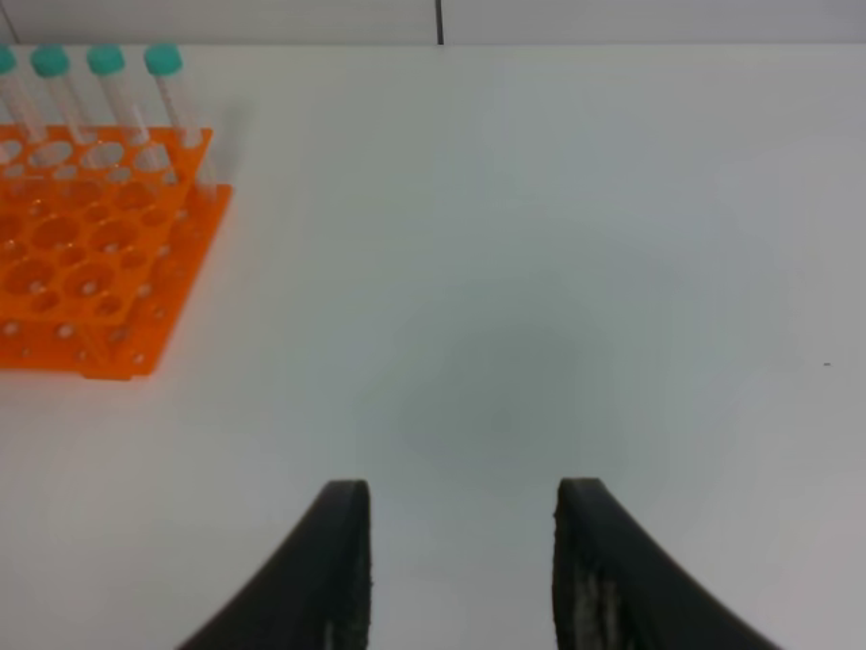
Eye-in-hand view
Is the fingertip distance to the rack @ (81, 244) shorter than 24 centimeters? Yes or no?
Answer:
no
